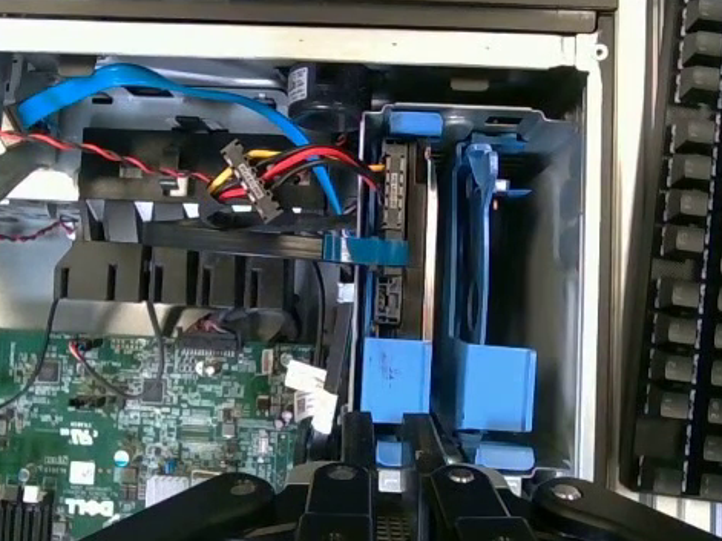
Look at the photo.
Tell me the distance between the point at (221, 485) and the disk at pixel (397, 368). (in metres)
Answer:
0.099 metres.
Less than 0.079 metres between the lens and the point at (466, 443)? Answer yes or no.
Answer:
No.
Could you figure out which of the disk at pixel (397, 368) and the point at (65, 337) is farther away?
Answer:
The point at (65, 337).
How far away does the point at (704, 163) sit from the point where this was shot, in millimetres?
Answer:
322 millimetres.
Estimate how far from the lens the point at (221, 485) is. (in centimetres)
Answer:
9.8 centimetres.
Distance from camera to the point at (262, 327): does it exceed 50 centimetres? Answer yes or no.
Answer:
No.
